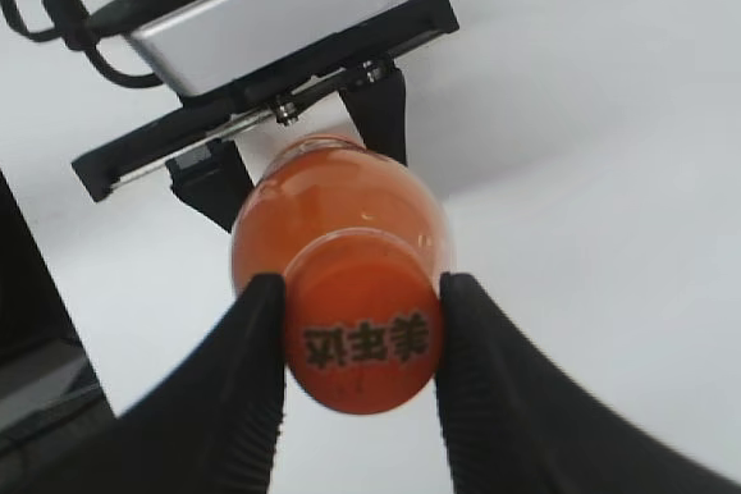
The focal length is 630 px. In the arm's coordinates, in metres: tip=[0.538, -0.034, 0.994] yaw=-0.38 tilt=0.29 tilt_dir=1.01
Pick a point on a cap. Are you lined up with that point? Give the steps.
Cap: at (361, 342)
Going straight down, the gripper lands at: (364, 323)
Offset right in the picture ≈ -0.001 m
Offset up in the picture ≈ 0.001 m
Picture right, in the arm's axes = (cos(yaw), sin(yaw)) = (cos(-0.38), sin(-0.38)) = (0.929, -0.371)
Picture up, in the arm's axes = (-sin(yaw), cos(yaw)) = (0.371, 0.929)
Move = offset right × picture right + offset up × picture up = -0.001 × (0.929, -0.371) + 0.001 × (0.371, 0.929) = (-0.001, 0.001) m
Target = tip + move = (0.538, -0.034) + (-0.001, 0.001) = (0.537, -0.033) m
Length of the move = √((-0.001)² + 0.001²) = 0.001 m
Lined up (within 0.02 m)? 0.001 < 0.02, so yes
